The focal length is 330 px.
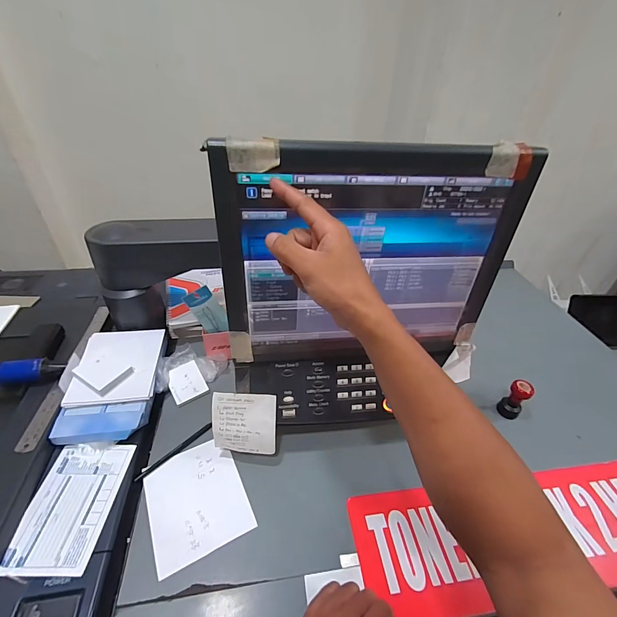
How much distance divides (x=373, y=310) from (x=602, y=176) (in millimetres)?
1811

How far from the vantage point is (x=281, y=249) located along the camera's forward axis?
0.293 meters

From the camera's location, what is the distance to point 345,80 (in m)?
1.129

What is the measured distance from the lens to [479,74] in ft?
3.172

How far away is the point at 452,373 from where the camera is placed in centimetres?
52.7

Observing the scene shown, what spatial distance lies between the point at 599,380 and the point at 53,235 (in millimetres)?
1655

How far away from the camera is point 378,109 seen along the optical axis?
113.5 cm

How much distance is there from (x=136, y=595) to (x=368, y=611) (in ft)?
0.886

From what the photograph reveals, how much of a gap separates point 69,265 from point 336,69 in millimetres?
1158

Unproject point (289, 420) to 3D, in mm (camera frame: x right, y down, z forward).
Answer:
(-29, 168, 494)

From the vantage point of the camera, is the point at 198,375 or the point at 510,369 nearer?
the point at 198,375

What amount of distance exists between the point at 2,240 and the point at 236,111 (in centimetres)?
89.0

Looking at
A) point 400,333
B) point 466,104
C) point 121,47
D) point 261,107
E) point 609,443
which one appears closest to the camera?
point 400,333

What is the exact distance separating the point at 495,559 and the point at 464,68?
1174 millimetres

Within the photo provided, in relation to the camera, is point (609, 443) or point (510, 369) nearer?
point (609, 443)

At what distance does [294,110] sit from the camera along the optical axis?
46.98 inches

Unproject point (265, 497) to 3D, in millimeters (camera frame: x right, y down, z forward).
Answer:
(-62, 275, 481)

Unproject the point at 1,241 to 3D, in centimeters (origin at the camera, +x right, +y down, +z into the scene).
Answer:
(-100.8, -22.0, 108.3)

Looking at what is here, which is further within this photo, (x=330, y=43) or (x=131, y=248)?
(x=330, y=43)

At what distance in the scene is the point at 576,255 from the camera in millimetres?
1644

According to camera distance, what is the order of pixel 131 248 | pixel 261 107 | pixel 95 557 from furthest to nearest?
pixel 261 107
pixel 131 248
pixel 95 557

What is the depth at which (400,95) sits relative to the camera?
1.082 m

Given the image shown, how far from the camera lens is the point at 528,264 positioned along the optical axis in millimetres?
1837
